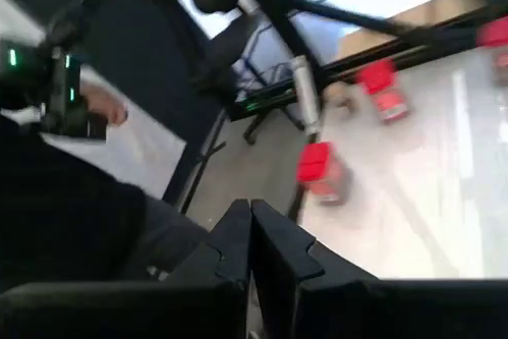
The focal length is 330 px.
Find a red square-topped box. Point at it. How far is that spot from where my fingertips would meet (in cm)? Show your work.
Where the fingertips would meet: pixel (253, 213), depth: about 10.9 cm
Red square-topped box: pixel (322, 176), depth: about 46.8 cm
Ahead = object depth - fingertip depth = 46.8 - 10.9 = 35.9 cm
Right of the fingertips: about 13.2 cm
Down from the fingertips: about 1.0 cm
Straight-line distance = sqrt(ahead^2 + right^2 + down^2) = sqrt(35.9^2 + 13.2^2 + 1.0^2) = 38.3 cm
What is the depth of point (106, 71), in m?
2.18
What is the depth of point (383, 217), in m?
0.45
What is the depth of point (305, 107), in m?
0.66
